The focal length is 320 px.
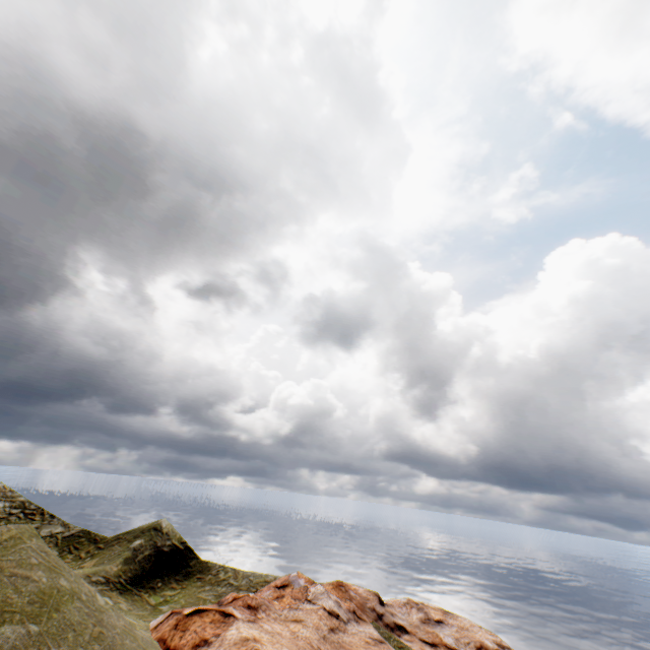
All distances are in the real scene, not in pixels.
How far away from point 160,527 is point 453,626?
103 ft

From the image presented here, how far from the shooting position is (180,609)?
1984cm

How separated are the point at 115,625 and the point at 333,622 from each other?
14.1 metres

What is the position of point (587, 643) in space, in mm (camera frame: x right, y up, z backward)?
(53265, -64598, -65938)

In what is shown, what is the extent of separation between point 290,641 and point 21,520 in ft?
104

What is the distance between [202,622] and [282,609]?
6260 millimetres

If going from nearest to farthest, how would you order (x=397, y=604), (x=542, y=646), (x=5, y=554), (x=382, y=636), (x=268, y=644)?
(x=5, y=554) < (x=268, y=644) < (x=382, y=636) < (x=397, y=604) < (x=542, y=646)

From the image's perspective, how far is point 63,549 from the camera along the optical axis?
30469 millimetres

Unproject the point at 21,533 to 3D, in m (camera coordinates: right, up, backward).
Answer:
(-13.63, -9.38, -14.61)

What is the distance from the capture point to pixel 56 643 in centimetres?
1158

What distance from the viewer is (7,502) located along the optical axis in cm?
3381

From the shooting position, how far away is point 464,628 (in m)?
33.8

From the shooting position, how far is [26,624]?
451 inches

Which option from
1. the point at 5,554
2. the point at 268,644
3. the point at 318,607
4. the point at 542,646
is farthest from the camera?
the point at 542,646

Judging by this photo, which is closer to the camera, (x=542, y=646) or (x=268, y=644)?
(x=268, y=644)

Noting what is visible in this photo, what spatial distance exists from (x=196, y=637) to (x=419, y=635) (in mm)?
23801

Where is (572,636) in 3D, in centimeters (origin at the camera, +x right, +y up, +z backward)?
(5198, -6543, -6831)

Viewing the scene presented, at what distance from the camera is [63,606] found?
12.9 m

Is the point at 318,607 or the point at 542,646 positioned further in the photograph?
the point at 542,646

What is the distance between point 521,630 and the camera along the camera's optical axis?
6794 cm

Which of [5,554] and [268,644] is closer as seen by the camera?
[5,554]

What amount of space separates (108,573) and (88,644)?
1766cm

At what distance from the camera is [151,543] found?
30.2 metres
